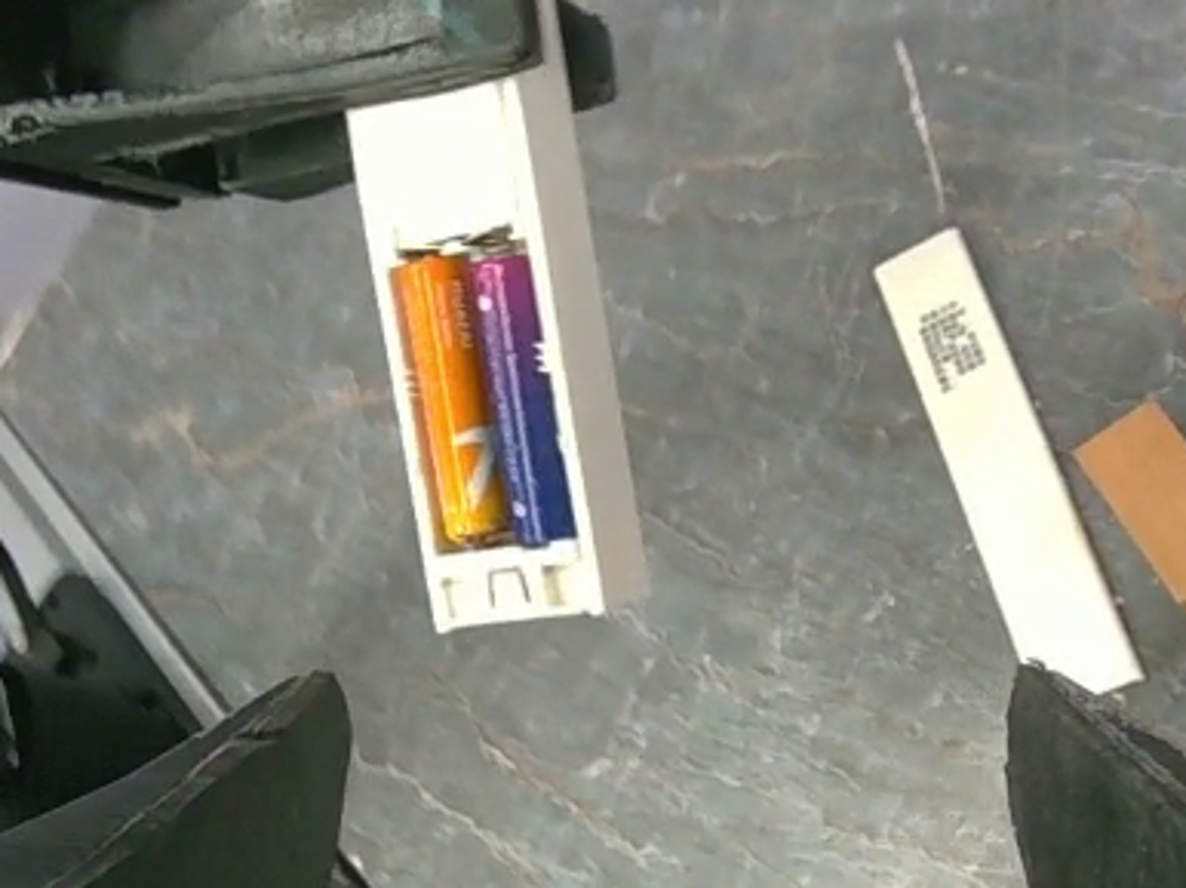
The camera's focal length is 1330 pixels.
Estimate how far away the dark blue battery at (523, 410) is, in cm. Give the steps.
True size ≈ 4.3 cm
Edges: (496, 250), (546, 541)
Size in the image = √((546 − 496)² + (541 − 250)²) = 295 px
Depth = focal length × true size ÷ size in the image = 1330 × 4.3 ÷ 295 = 19.4 cm
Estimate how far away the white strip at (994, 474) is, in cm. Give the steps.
True size ≈ 2.8 cm
Edges: (957, 490), (1051, 452)
Size in the image = √((1051 − 957)² + (490 − 452)²) = 101 px
Depth = focal length × true size ÷ size in the image = 1330 × 2.8 ÷ 101 = 36.9 cm
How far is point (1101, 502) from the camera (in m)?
0.366
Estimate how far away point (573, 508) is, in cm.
19.7
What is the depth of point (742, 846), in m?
0.388
